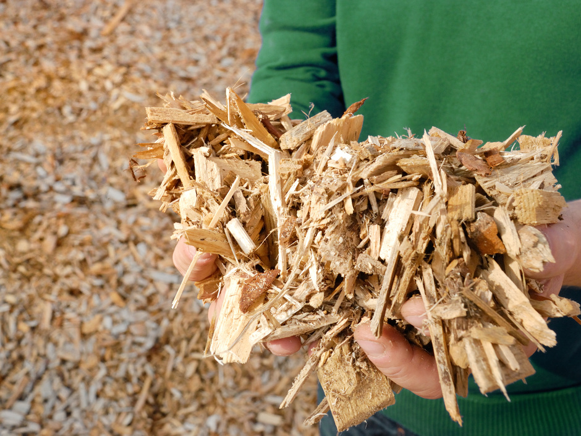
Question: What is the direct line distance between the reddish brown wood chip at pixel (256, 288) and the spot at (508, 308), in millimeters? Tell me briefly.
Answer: The distance is about 136 millimetres.

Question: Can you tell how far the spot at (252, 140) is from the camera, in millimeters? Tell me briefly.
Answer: 306 millimetres.

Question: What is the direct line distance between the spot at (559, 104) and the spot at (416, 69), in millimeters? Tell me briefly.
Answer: My estimate is 108 millimetres.

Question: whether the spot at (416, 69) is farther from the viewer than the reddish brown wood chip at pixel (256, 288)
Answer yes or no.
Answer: yes

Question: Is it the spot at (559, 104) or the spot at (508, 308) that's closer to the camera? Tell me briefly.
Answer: Pretty sure it's the spot at (508, 308).

